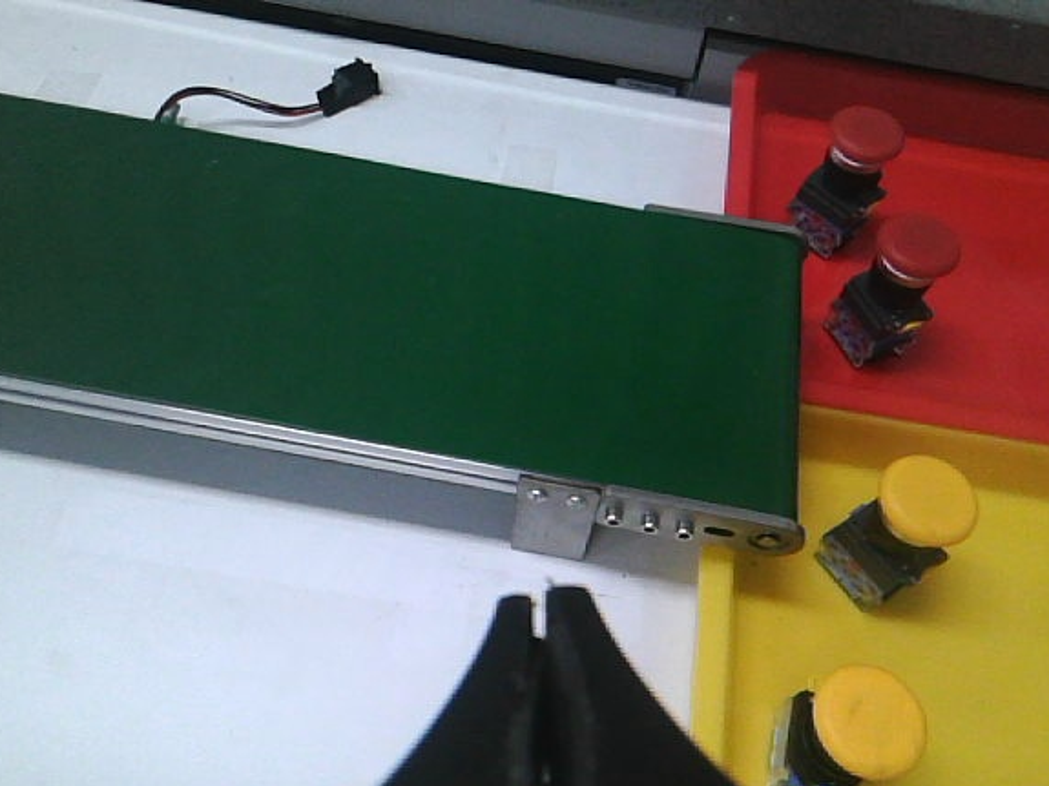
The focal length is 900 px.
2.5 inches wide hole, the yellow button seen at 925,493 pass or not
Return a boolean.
true
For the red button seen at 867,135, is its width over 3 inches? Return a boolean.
false
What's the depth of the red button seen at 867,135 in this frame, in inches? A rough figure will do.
18 inches
